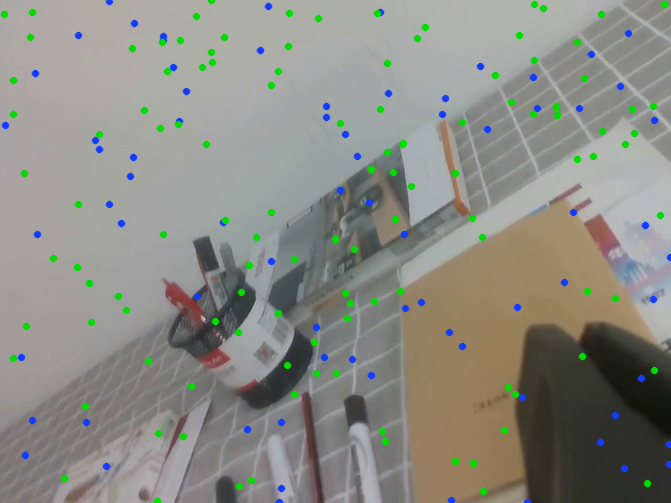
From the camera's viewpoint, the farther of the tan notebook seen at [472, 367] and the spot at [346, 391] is the spot at [346, 391].
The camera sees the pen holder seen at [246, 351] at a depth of 53.8 cm.
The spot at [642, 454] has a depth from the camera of 7.4 cm.
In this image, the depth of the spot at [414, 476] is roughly 34.6 cm.
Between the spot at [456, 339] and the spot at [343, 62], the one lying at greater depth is the spot at [343, 62].
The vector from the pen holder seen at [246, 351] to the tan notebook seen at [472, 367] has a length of 22.2 cm.
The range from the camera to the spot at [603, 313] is 34.8 cm.
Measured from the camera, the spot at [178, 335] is 56.2 cm away.
